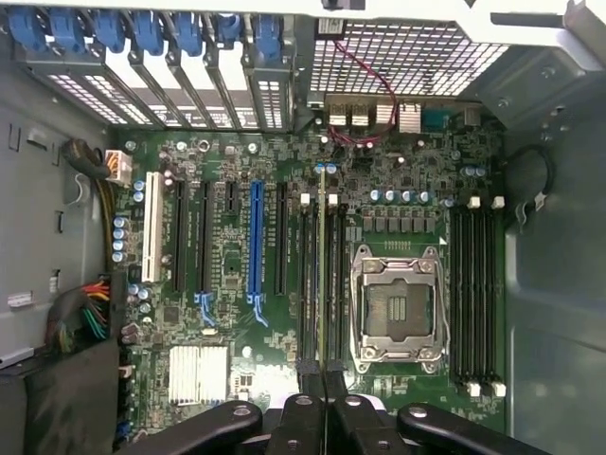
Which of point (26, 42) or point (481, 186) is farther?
point (481, 186)

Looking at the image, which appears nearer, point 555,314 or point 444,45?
point 444,45

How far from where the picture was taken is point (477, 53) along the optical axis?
21.6cm

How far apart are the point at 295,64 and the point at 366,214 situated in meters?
0.131

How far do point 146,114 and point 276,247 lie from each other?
0.141 m

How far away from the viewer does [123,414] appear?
0.946 feet

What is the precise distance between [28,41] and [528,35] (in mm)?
252

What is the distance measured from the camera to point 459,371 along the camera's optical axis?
0.988 feet

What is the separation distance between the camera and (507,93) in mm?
240

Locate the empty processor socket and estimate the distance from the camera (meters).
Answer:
(398,308), 0.302 meters

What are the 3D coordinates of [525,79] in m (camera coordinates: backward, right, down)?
(-0.219, 0.133, -0.091)

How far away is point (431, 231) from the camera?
30.5 cm

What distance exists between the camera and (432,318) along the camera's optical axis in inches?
11.89

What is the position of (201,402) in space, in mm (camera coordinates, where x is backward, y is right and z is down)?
(-290, -79, 133)

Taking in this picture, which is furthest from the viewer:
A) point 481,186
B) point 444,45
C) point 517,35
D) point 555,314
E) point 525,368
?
point 481,186

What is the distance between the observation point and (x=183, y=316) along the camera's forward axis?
299 millimetres

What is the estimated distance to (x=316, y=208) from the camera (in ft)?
0.996

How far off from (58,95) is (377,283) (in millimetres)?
260
